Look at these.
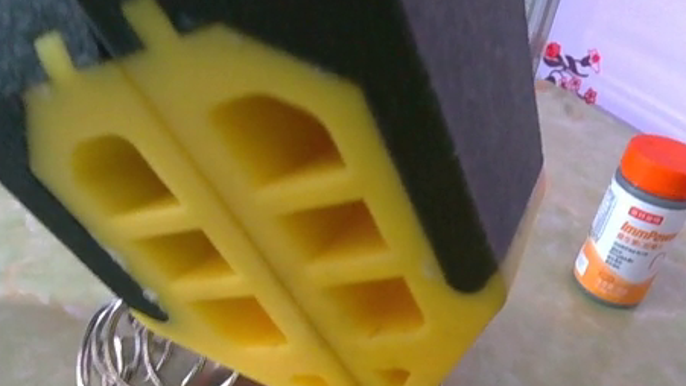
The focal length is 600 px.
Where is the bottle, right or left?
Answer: Right.
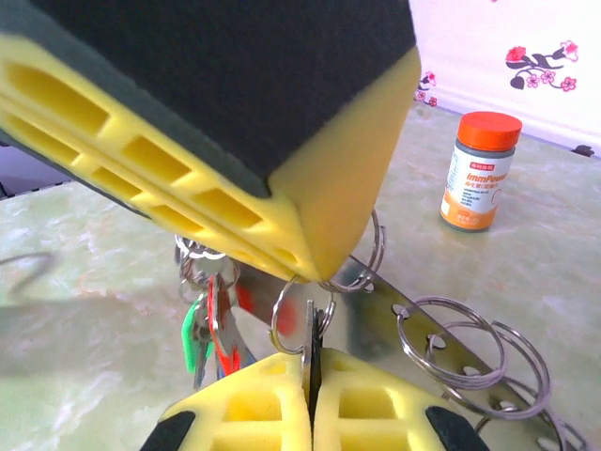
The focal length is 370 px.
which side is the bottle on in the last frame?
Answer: Right.
